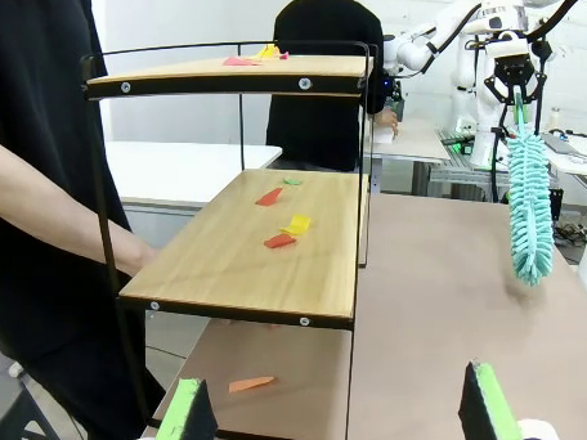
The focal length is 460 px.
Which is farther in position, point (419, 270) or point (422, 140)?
point (422, 140)

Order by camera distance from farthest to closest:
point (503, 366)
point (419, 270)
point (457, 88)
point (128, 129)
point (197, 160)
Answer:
point (457, 88) > point (128, 129) > point (197, 160) > point (419, 270) > point (503, 366)

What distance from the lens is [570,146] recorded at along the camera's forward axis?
2.249 meters

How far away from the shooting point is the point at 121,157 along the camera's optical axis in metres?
1.531

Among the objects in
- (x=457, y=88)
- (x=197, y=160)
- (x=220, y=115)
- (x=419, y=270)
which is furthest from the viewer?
(x=220, y=115)

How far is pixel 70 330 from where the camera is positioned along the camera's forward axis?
62.4cm

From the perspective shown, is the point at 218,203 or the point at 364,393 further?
the point at 218,203

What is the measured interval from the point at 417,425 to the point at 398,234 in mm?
500

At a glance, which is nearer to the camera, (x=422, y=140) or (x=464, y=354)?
(x=464, y=354)

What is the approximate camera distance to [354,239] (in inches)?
18.87

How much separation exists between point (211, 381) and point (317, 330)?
16.5 centimetres

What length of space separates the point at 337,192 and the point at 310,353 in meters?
0.219

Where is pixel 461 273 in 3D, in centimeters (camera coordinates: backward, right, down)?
(-74.4, 28.3, 8.7)

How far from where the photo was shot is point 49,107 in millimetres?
551

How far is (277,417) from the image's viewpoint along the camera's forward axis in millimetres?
457

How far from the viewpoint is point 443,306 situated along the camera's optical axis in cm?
65.1

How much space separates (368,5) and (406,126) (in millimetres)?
1372

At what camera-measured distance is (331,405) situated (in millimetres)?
472

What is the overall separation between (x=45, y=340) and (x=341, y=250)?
0.455m

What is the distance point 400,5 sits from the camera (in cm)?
319.8

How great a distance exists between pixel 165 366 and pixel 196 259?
4.946 ft

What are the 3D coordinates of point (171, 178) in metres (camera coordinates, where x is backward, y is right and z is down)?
(-1.264, -0.339, -0.120)

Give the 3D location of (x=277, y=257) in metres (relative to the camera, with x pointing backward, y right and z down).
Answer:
(-0.442, -0.015, 0.036)
